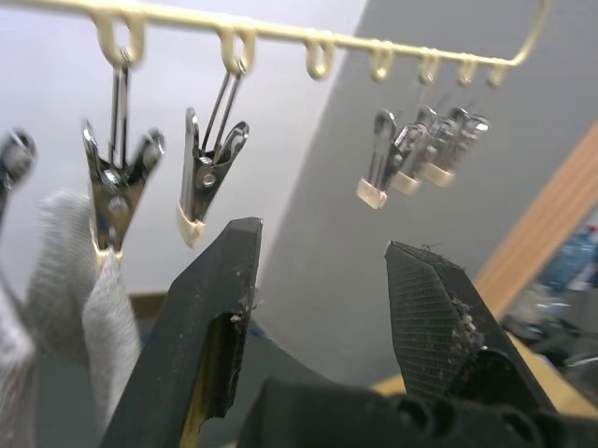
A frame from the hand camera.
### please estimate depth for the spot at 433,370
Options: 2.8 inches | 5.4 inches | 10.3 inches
2.8 inches

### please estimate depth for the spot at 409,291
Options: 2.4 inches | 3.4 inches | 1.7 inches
3.4 inches

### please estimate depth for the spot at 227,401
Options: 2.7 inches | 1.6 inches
2.7 inches

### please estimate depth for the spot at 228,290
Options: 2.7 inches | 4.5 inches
2.7 inches

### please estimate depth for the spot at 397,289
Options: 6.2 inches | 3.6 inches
3.6 inches

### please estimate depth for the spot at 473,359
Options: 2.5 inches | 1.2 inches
2.5 inches

